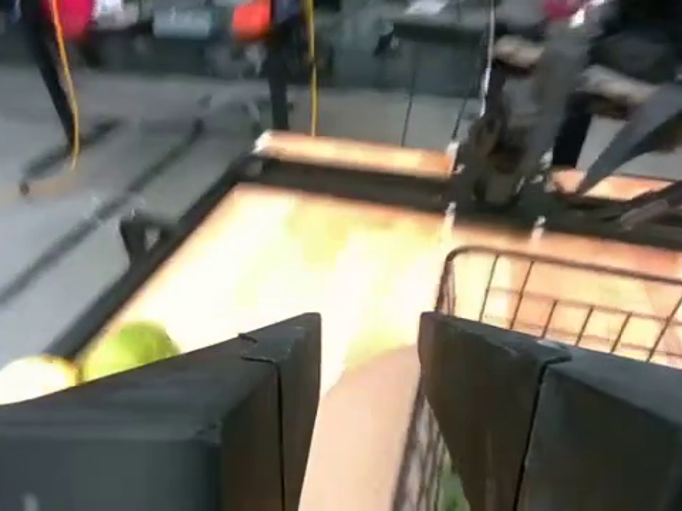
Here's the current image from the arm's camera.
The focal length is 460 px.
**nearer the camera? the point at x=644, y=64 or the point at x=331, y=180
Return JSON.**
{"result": "point at x=644, y=64"}

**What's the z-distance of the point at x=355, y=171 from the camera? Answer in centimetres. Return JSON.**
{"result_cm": 81.9}

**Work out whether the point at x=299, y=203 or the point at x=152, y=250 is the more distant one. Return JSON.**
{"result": "point at x=299, y=203"}

